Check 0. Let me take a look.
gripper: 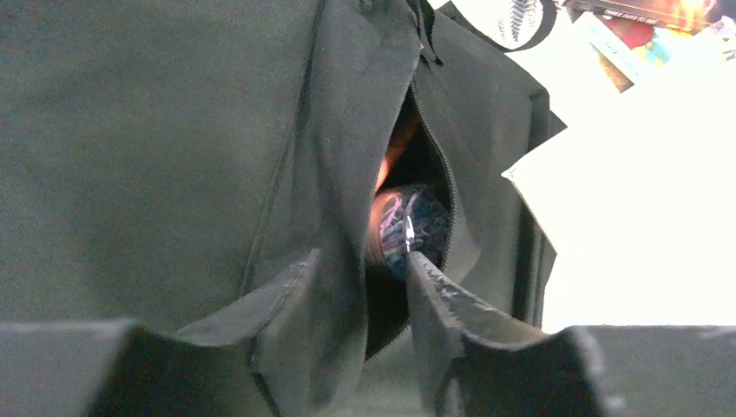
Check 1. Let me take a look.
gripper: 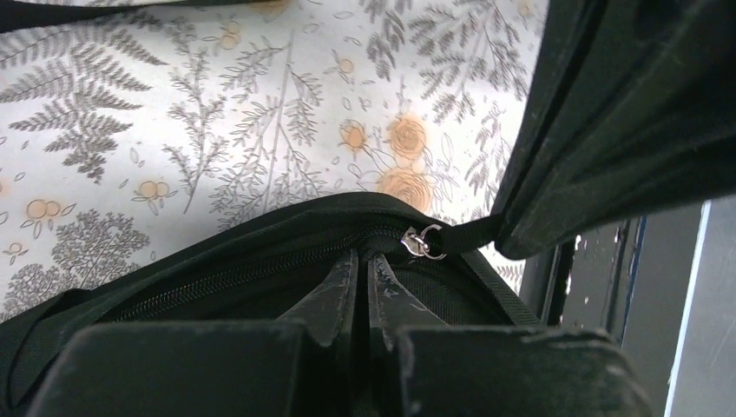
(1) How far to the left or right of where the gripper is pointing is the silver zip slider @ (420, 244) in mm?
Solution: right: 21
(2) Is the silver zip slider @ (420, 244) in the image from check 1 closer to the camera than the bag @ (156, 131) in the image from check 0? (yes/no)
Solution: yes
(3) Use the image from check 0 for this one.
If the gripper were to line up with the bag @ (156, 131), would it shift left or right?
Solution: left
